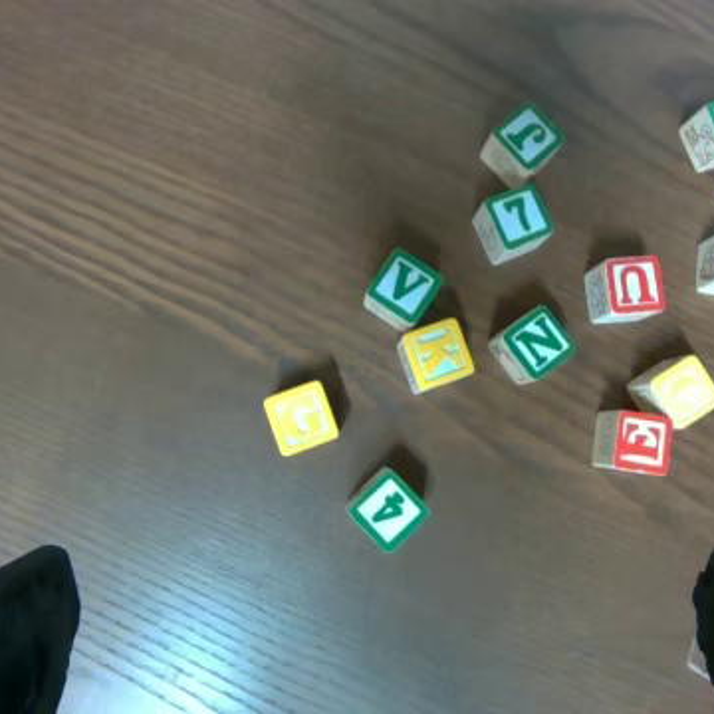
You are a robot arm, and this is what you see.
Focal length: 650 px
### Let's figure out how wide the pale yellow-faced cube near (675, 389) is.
3.5 centimeters.

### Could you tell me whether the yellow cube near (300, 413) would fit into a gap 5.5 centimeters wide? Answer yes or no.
Yes.

